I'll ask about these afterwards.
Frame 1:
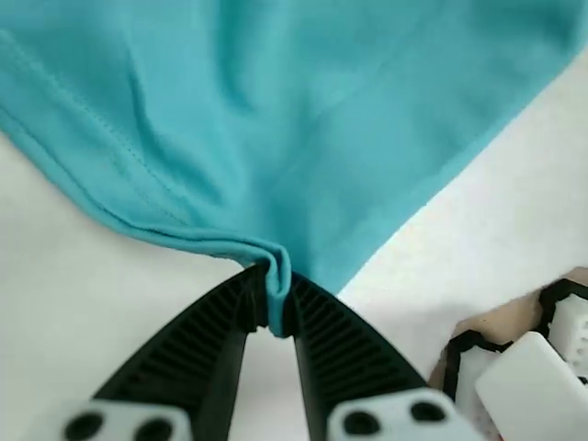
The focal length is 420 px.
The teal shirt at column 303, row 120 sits 162 mm from the camera.
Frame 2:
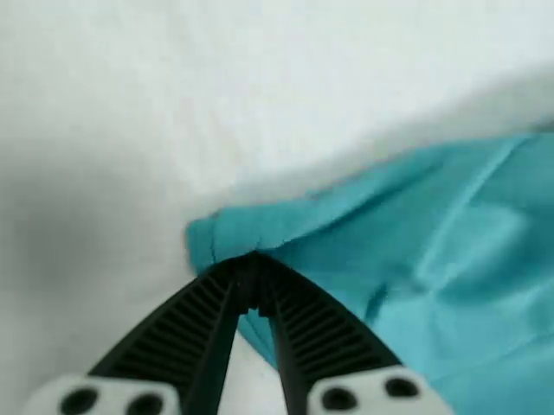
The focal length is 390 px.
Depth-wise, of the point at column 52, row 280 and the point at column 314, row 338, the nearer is the point at column 314, row 338.
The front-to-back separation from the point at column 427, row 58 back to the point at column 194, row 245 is 25 mm.
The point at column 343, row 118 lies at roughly 101 mm from the camera.
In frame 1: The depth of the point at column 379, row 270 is 199 mm.
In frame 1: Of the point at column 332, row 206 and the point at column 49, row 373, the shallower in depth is the point at column 332, row 206.
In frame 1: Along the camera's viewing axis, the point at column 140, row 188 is 156 mm out.
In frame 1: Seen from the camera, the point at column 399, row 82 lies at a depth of 161 mm.
